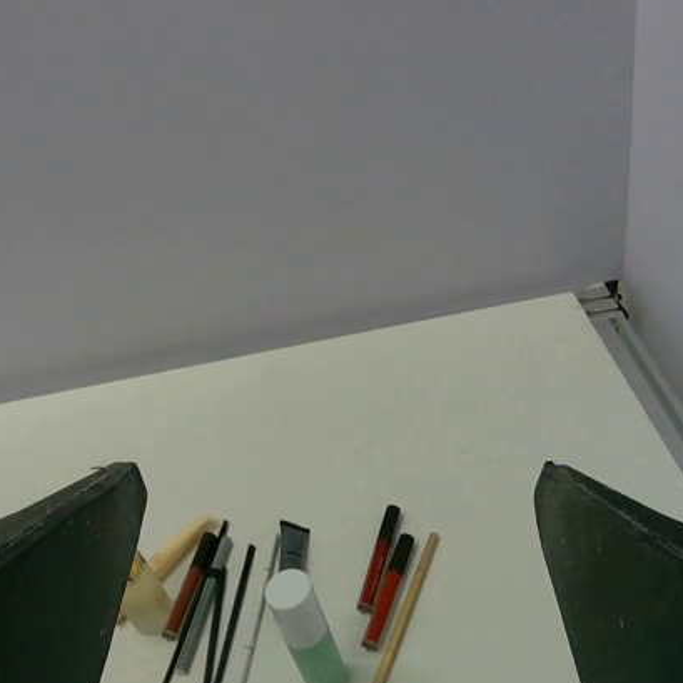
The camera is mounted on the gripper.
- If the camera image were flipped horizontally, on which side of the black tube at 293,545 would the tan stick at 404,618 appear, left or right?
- Left
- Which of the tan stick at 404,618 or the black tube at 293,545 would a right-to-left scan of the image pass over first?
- The tan stick
